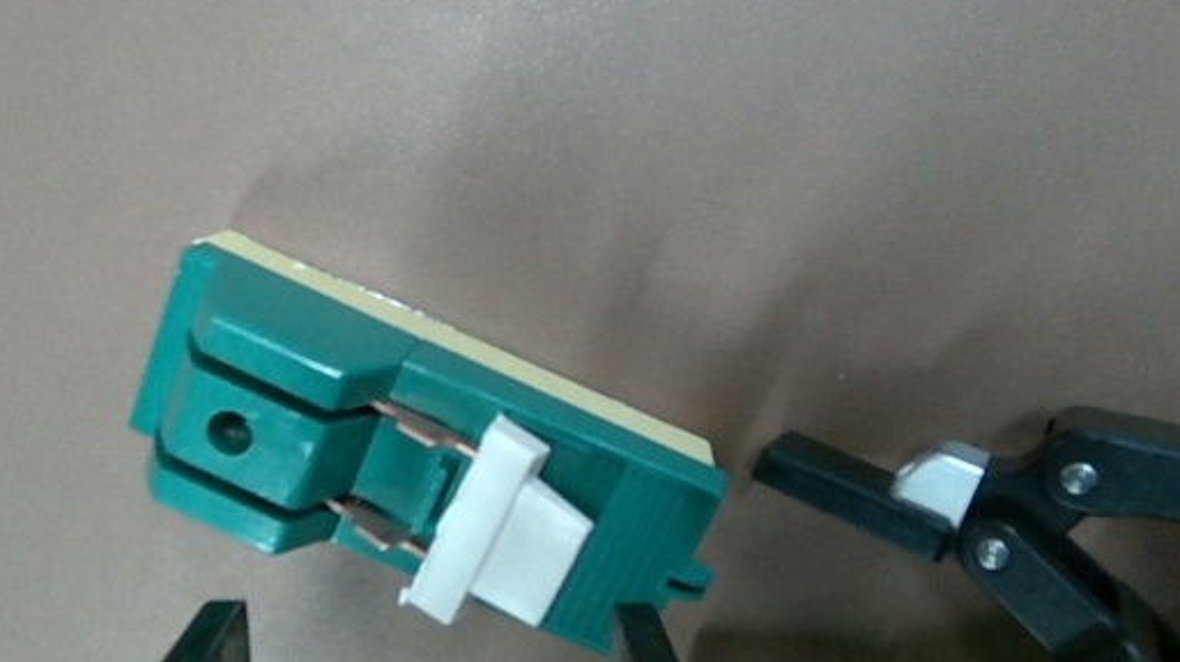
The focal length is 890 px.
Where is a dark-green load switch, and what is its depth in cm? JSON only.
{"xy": [311, 412], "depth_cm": 16.0}
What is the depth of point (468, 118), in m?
0.188
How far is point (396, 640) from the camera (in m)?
0.218
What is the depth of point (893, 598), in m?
0.197
